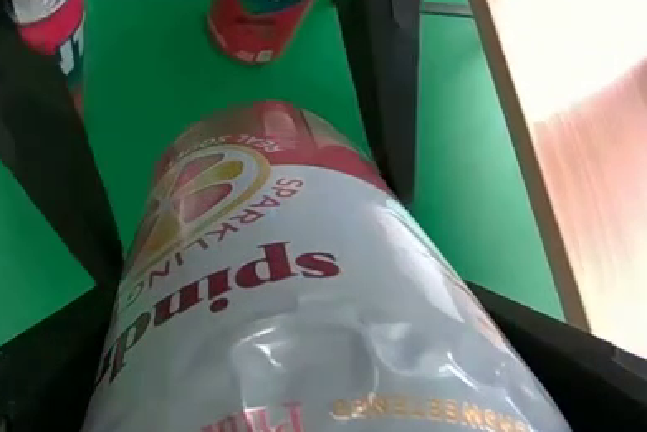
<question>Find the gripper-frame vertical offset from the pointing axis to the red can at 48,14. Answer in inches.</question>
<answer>It's 2.2 in up.</answer>
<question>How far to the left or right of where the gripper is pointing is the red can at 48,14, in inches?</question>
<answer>I'd say 4.0 in left.</answer>
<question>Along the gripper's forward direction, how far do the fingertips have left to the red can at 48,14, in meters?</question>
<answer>0.163 m.</answer>
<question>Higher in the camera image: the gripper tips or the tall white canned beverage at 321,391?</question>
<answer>In the camera image, the gripper tips appear higher than the tall white canned beverage at 321,391.</answer>
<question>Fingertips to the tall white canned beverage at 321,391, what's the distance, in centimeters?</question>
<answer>About 5.3 cm.</answer>
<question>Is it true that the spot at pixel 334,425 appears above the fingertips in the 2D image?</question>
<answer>No.</answer>
